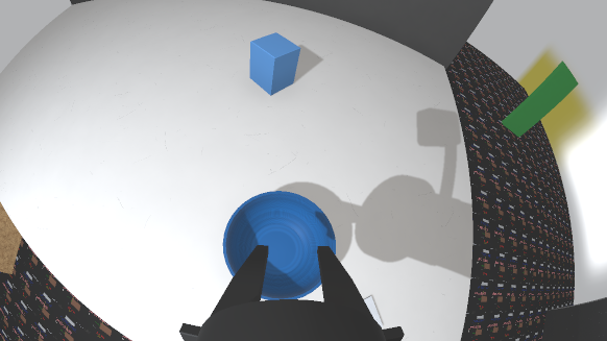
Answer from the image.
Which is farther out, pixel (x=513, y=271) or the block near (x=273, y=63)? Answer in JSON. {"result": "pixel (x=513, y=271)"}
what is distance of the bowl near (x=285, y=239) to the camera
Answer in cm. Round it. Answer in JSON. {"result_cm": 26}
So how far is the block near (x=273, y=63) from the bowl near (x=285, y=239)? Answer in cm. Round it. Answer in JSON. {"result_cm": 24}
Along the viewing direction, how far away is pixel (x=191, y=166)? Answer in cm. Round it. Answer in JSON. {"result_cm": 28}
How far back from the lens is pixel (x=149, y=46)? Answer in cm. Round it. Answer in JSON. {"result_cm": 37}
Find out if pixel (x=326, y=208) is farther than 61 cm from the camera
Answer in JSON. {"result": false}
